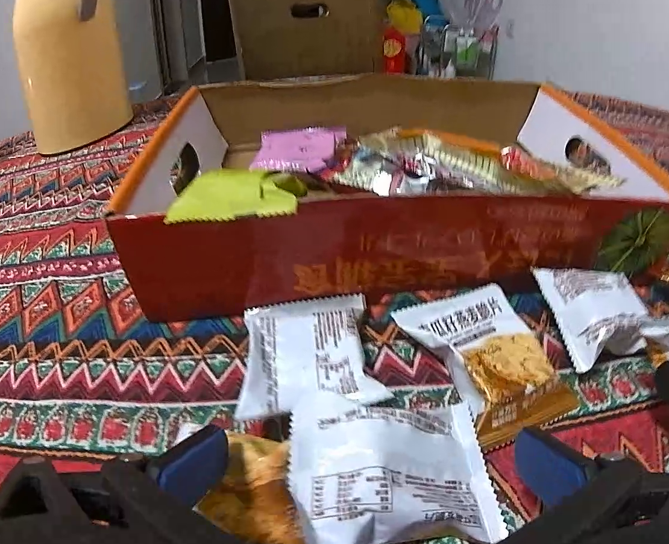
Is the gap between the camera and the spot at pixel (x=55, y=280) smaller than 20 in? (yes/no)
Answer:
Yes.
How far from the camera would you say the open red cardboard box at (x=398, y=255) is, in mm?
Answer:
219 mm.
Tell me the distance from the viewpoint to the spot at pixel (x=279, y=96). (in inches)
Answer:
15.0 in.
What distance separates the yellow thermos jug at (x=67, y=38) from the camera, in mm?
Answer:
400 mm.
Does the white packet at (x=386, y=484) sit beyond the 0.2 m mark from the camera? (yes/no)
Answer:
No.
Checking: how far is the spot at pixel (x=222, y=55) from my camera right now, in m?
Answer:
4.290 m.
